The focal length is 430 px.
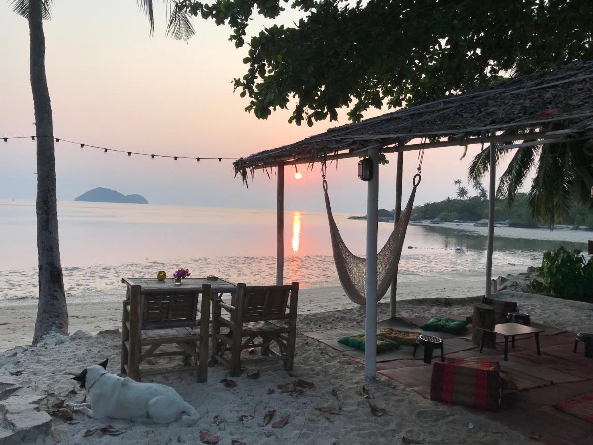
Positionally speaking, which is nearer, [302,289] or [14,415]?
[14,415]

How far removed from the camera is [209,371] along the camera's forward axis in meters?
3.28

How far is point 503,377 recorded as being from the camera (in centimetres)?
290

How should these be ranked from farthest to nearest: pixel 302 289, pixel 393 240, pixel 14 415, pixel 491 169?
pixel 302 289 > pixel 491 169 > pixel 393 240 > pixel 14 415

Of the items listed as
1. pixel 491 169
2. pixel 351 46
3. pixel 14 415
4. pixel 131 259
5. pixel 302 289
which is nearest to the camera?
pixel 14 415

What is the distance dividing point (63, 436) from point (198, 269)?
1123cm

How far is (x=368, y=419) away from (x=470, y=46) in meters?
4.81

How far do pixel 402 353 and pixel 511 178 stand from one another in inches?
352

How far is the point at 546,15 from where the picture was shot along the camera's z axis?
5238 millimetres

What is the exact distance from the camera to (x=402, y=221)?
3680 mm

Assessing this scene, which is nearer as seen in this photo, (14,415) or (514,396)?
(14,415)

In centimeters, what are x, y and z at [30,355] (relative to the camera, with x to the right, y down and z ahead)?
(-225, 113, 362)

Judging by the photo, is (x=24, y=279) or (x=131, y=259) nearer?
(x=24, y=279)

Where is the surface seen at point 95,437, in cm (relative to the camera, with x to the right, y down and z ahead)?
(-105, 112, 224)

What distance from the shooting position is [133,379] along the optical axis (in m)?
2.91

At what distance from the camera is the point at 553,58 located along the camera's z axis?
5.79 meters

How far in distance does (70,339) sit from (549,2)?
6557mm

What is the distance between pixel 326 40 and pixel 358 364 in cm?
321

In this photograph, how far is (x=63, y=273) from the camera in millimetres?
11633

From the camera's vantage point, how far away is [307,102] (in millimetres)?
4926

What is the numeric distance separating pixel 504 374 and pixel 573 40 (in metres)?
4.52

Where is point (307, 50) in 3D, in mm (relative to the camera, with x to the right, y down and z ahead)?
(110, -1774, 4430)

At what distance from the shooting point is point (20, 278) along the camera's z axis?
1037cm
